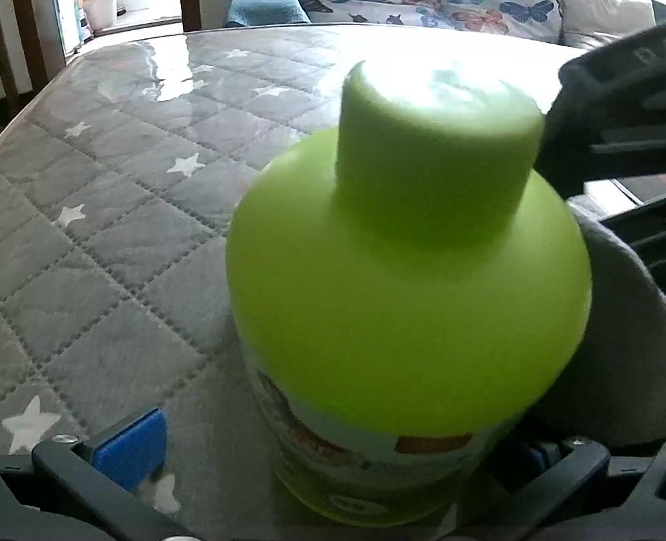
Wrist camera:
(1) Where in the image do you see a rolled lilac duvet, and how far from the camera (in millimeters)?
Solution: No rolled lilac duvet visible
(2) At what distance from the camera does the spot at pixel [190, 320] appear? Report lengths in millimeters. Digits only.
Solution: 254
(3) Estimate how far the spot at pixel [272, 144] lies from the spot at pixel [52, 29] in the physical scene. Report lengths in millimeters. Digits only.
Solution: 2889
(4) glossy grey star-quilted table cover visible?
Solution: Yes
